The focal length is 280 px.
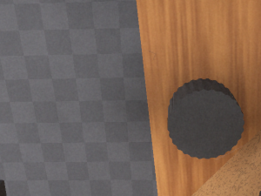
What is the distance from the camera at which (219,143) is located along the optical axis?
0.130 meters

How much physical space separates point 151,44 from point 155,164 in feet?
0.220

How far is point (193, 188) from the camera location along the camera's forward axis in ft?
0.528

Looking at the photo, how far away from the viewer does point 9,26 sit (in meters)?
0.144

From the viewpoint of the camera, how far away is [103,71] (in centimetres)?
14.5

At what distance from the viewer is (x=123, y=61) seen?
0.142 meters

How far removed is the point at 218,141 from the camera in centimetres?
12.9

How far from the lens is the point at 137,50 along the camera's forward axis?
139 millimetres

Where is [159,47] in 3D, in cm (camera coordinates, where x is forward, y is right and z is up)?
(13.6, 1.4, 2.5)

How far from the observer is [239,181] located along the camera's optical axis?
0.428 feet

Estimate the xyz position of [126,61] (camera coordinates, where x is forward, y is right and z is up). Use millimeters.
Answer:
(141, -2, 18)
